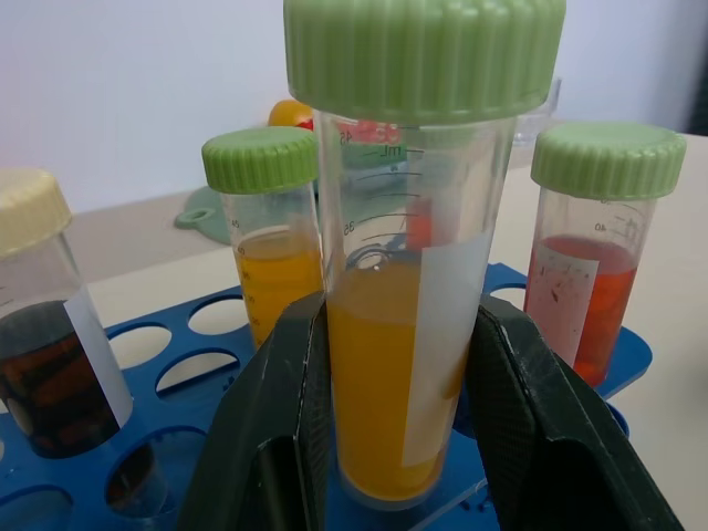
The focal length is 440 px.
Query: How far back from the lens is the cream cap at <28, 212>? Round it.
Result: 9 cm
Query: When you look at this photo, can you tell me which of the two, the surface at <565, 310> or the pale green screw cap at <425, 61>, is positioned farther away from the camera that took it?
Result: the surface at <565, 310>
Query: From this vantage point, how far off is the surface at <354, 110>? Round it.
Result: 6 cm
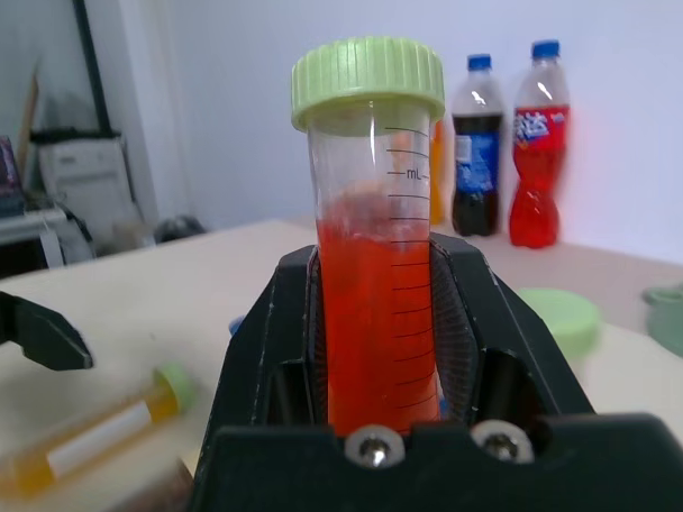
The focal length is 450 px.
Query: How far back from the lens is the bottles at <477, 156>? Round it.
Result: 60 cm
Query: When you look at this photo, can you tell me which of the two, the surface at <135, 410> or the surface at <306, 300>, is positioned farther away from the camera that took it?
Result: the surface at <135, 410>
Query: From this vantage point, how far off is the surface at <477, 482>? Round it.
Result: 5 cm
